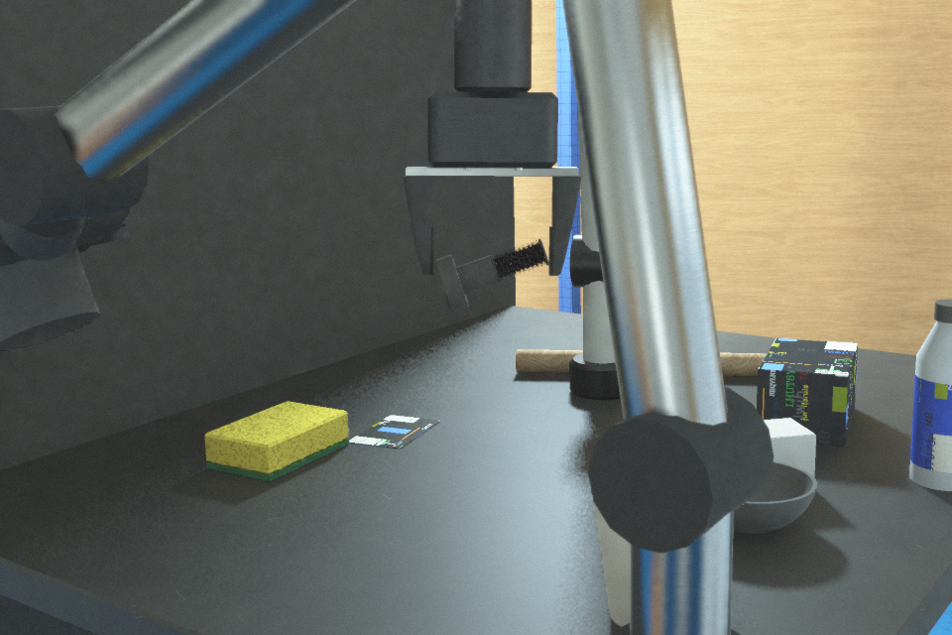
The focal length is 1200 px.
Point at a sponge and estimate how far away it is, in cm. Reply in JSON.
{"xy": [277, 441], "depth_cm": 98.7}
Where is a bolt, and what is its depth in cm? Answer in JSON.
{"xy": [484, 272], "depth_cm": 80.7}
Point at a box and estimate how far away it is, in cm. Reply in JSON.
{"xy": [810, 386], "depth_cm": 103.3}
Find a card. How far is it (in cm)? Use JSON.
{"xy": [395, 432], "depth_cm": 110.2}
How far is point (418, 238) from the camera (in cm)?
80.7
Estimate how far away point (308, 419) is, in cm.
104.3
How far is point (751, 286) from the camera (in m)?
3.60
